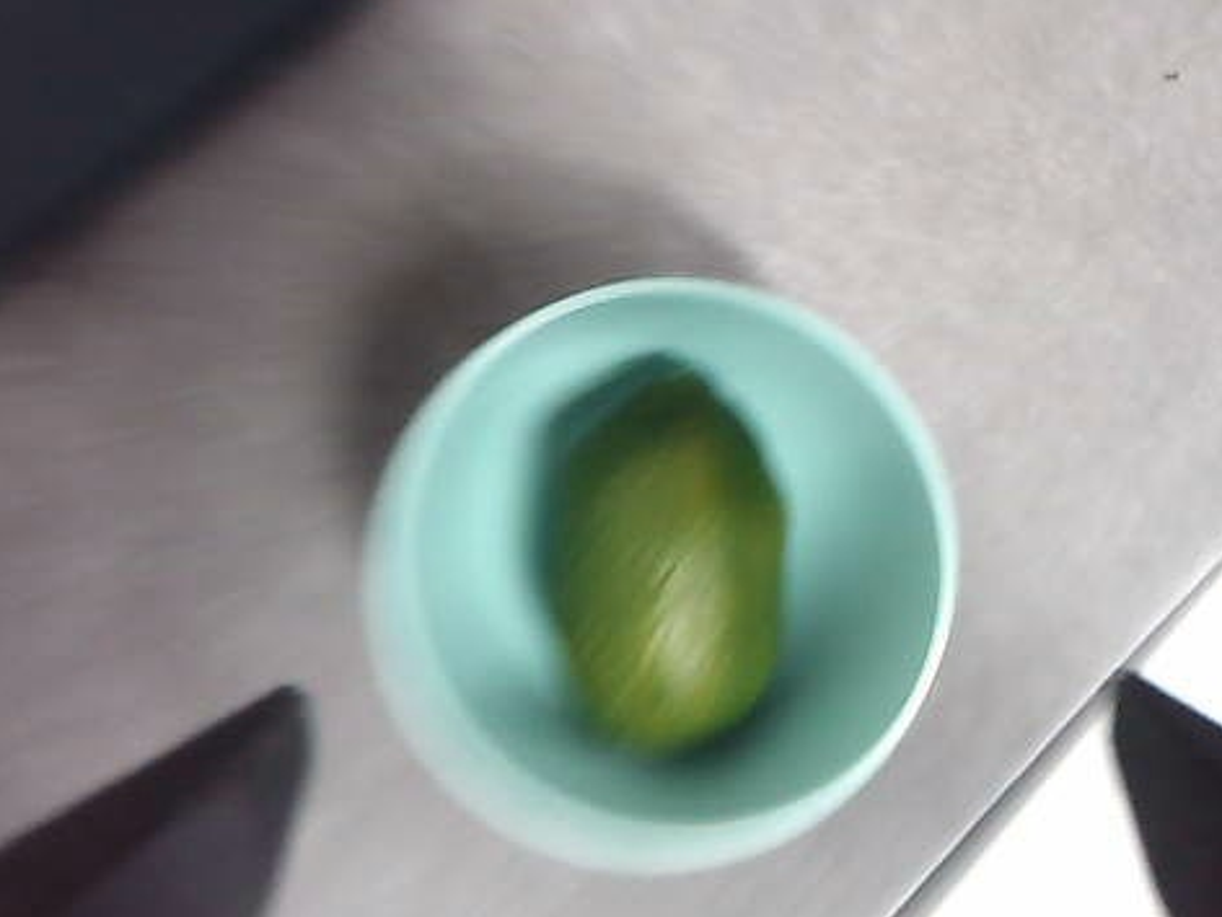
Input: How much jaw opening does the avocado require, in cm?
Output: 5.4
Input: Next: overall length of the avocado. Report lengths in cm.
Output: 9.0
Input: What is the depth value of the teal bowl, in cm?
Output: 27.2
